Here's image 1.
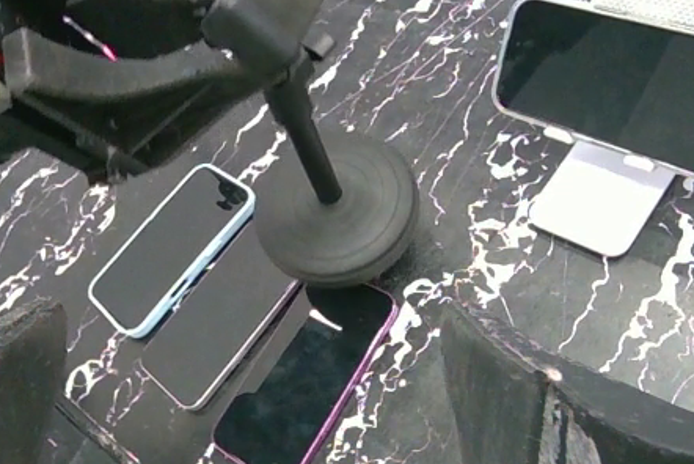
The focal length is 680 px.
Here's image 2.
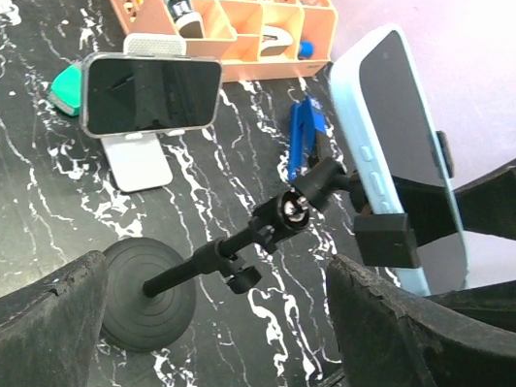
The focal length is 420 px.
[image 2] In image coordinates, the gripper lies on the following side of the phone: right.
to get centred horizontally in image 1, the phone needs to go right.
